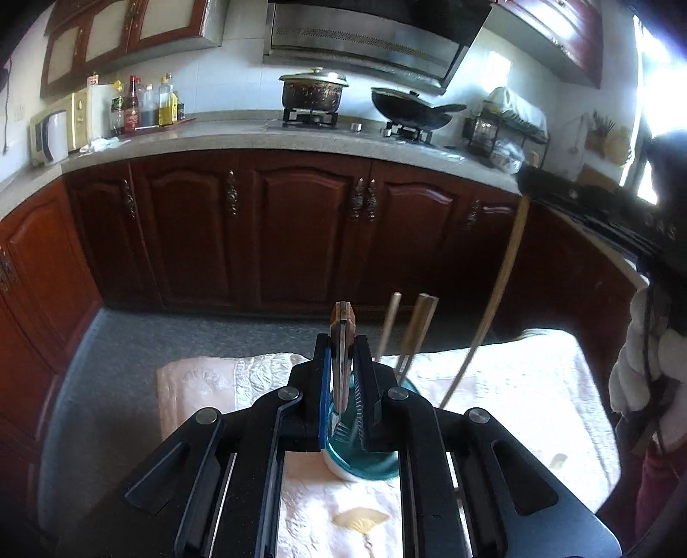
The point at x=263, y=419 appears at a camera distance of 69 mm.
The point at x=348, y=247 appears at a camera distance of 936 mm.
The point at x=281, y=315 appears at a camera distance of 1125 mm.
